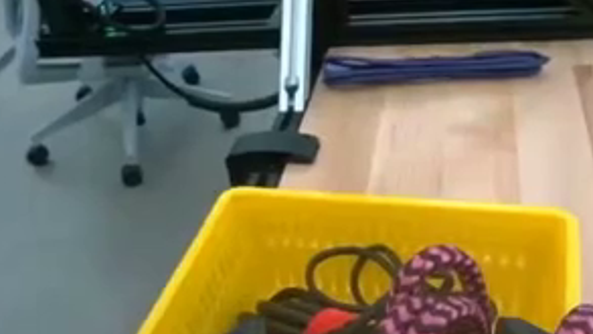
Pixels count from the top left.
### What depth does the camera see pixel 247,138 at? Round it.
47cm

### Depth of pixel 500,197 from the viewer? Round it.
39cm

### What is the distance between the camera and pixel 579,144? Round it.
42cm

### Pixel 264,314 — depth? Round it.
27cm

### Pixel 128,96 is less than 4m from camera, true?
yes

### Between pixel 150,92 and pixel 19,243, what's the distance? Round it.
74cm

